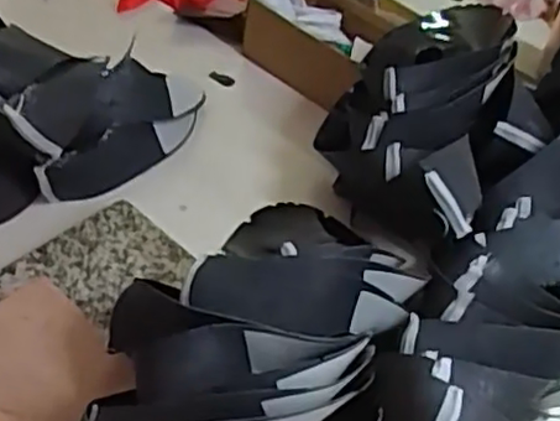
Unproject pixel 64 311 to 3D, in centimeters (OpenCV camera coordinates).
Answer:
(-21.4, 10.1, 78.0)

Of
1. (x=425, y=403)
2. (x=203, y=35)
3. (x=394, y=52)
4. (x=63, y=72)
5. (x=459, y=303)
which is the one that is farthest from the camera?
(x=203, y=35)

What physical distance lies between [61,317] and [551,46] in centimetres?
63.3

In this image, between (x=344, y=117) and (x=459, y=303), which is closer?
(x=459, y=303)

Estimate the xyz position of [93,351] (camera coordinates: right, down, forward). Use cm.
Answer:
(-17.8, 13.5, 74.4)

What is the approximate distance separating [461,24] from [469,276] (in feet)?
1.458

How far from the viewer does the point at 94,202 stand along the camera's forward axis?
2.988 feet

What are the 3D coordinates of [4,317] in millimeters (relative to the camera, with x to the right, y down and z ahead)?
(-270, 106, 771)

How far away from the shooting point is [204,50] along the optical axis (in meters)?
1.138

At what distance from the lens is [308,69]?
1056 millimetres

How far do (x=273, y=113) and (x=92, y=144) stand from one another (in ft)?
0.873

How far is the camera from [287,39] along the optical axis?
1.061 metres

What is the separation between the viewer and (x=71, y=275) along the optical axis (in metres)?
0.812

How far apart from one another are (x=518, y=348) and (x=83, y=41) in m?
0.798

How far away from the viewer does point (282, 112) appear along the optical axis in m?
1.039

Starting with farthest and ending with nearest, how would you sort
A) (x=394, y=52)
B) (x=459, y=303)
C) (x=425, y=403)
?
(x=394, y=52), (x=459, y=303), (x=425, y=403)

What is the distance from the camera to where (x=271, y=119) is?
1.036 m

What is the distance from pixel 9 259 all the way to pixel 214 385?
1.143 feet

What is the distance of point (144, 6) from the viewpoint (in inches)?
46.26

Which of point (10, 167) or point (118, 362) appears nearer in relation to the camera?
point (118, 362)

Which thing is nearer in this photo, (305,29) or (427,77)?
(427,77)

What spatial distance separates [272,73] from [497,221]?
18.18 inches

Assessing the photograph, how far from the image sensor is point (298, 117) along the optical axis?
1030 millimetres
